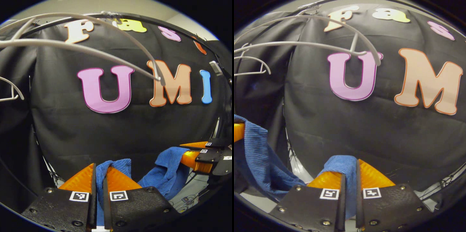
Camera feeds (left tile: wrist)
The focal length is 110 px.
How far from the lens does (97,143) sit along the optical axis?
0.556 meters

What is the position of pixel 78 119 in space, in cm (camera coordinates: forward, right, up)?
(53.1, -20.3, -2.1)

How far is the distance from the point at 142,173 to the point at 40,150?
2.500ft

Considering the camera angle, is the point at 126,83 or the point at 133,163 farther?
the point at 133,163

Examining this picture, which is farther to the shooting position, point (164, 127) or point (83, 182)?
point (164, 127)

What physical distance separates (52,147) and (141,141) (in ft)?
1.869

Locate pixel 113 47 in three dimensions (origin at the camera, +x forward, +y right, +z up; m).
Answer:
(0.477, 0.004, 0.454)

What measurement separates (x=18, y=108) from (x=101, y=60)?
570 mm

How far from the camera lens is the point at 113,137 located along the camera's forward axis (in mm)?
555

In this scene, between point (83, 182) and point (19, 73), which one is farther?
point (19, 73)

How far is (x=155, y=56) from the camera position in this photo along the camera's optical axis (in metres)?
0.469

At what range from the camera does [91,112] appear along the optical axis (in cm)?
52.7

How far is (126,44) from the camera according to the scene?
471 mm

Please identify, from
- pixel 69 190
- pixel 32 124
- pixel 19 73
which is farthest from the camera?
pixel 32 124

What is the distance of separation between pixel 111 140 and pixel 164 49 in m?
0.709

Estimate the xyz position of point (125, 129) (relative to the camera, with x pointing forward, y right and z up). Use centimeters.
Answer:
(55.0, 5.3, -8.3)

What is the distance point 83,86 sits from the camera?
505mm

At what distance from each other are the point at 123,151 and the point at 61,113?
1.439 feet

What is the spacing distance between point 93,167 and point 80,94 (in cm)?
47.3

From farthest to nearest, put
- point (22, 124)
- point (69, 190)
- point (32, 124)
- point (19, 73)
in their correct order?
point (32, 124) → point (22, 124) → point (19, 73) → point (69, 190)

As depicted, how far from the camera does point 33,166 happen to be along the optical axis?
0.442 meters

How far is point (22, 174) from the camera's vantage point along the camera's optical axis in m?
0.323

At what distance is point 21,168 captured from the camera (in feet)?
1.110
